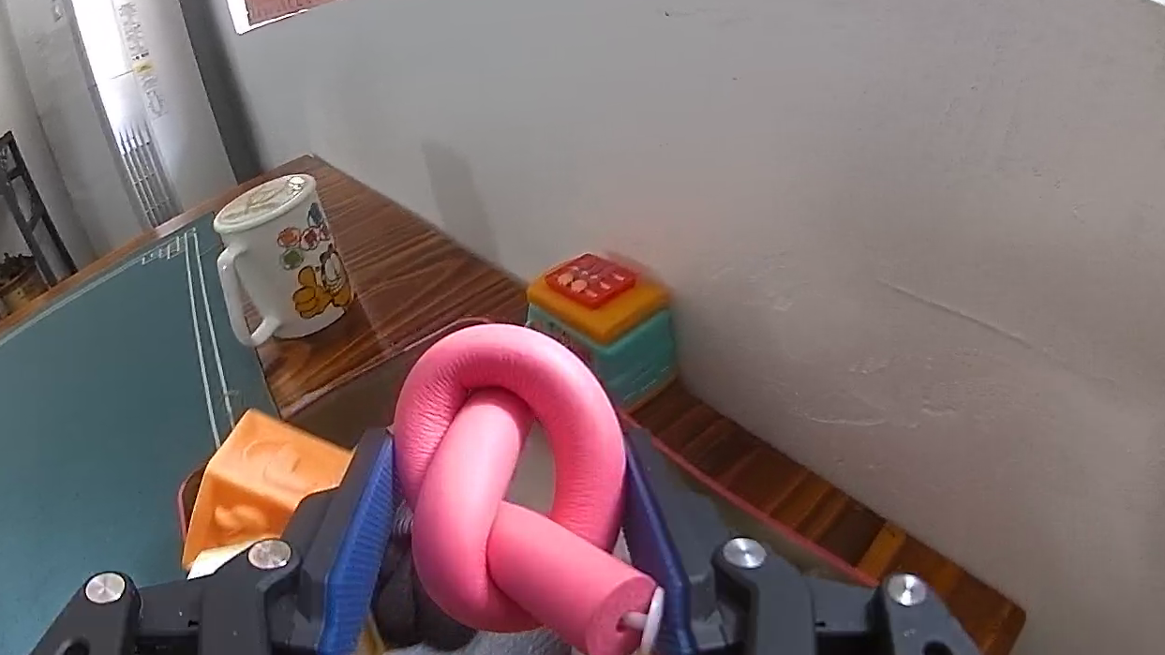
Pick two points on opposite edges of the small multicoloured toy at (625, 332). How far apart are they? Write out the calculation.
True span ≈ 8.6 cm
Endpoints: (553, 268), (674, 376)
Span in the image = √((674 − 553)² + (376 − 268)²) = 162 px
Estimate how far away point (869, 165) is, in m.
0.153
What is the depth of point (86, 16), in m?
0.955
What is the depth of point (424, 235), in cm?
51.4
